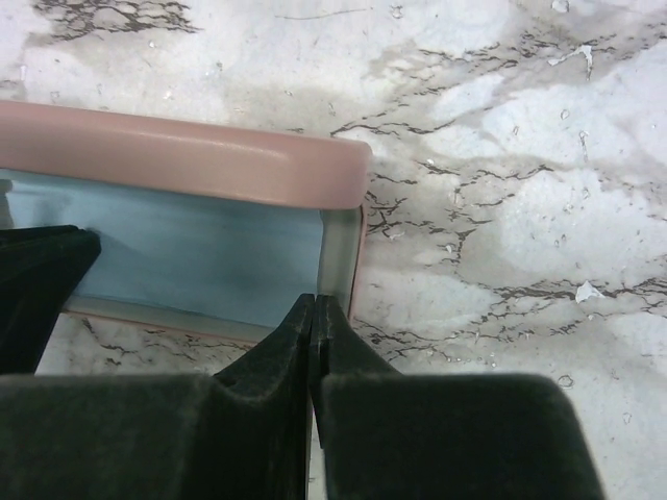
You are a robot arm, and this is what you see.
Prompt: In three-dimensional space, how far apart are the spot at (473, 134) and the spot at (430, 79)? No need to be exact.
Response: 1 inch.

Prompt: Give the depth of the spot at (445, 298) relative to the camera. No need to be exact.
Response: 7 inches.

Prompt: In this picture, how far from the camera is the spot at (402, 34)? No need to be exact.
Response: 6 inches.

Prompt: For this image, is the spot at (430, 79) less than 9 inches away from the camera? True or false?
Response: True.

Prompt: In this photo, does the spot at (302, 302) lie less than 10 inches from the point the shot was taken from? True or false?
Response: True.

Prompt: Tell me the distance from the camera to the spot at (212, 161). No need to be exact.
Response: 4 inches.

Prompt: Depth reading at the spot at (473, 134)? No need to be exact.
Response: 6 inches.

